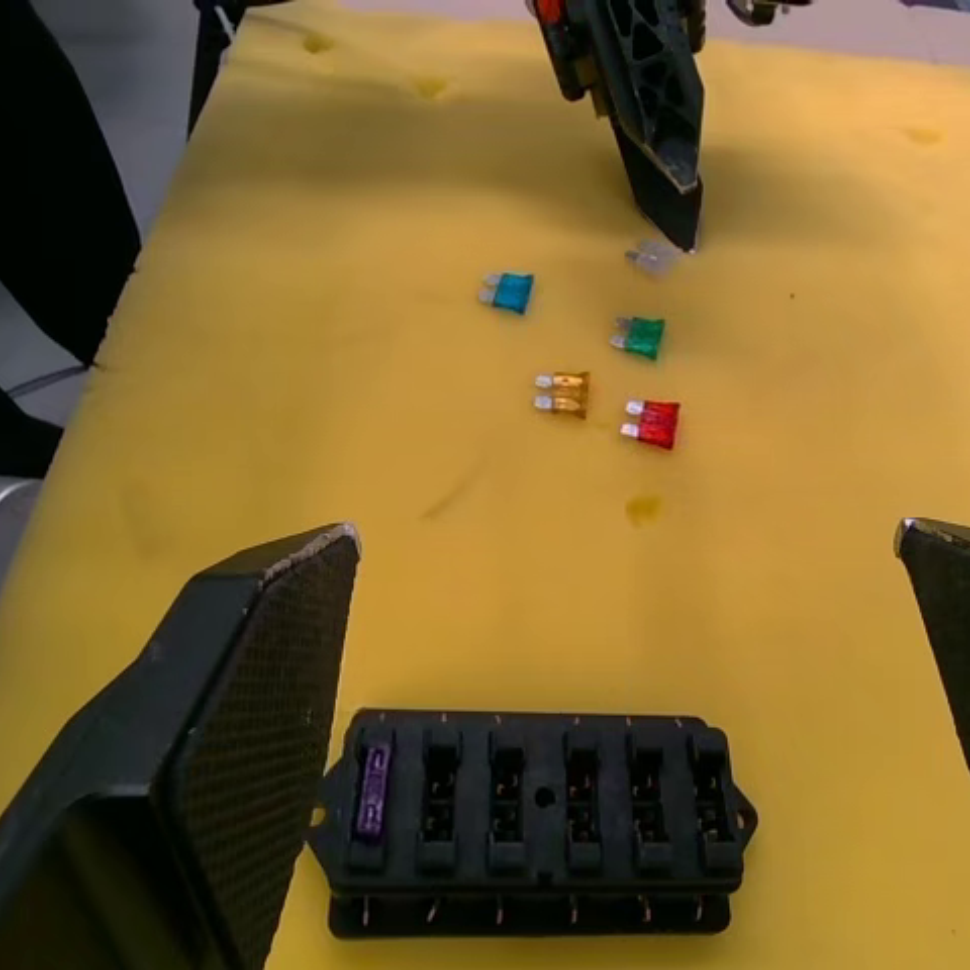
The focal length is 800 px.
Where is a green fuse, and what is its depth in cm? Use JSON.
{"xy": [637, 334], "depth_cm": 30.4}
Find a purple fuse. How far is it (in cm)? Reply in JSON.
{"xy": [368, 827], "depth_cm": 16.6}
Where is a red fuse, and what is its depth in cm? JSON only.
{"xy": [655, 429], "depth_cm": 27.7}
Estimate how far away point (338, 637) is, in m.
0.097
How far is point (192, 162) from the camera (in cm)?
34.4
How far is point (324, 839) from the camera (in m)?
0.174
